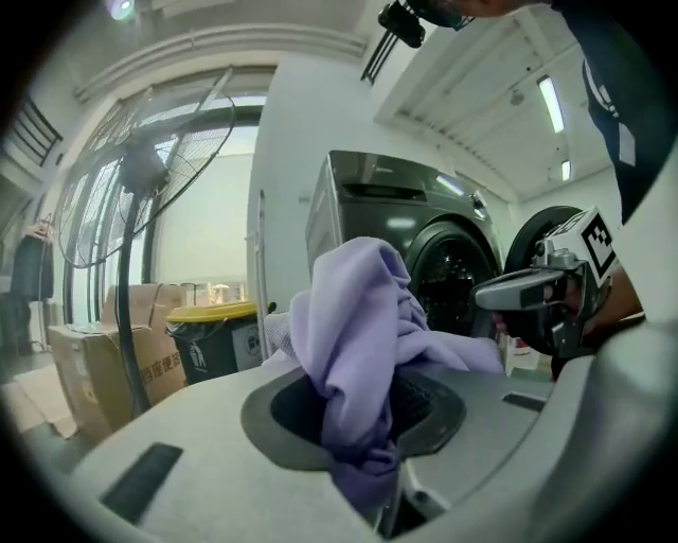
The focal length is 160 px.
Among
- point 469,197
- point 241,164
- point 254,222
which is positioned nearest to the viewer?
point 469,197

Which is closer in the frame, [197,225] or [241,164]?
[197,225]

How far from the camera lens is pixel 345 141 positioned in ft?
4.034

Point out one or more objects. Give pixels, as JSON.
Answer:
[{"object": "garment", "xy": [355, 340]}]

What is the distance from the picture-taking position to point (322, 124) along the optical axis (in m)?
1.175

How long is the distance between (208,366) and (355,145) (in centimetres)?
183.8

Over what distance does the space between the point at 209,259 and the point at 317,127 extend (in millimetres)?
1453

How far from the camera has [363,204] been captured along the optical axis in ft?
0.819

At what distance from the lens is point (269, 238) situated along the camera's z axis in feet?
3.043

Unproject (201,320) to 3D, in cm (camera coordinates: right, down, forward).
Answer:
(-46.7, 16.5, 41.4)

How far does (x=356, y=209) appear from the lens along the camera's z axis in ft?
0.823

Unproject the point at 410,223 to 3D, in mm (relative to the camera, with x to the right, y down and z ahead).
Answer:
(123, -88, 276)

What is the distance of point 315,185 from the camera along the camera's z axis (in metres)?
1.076

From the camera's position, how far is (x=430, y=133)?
171.5 centimetres

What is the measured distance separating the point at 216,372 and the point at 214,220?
1176 millimetres

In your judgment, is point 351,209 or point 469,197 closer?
point 351,209

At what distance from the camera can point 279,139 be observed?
40.15 inches

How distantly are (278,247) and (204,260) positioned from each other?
684mm
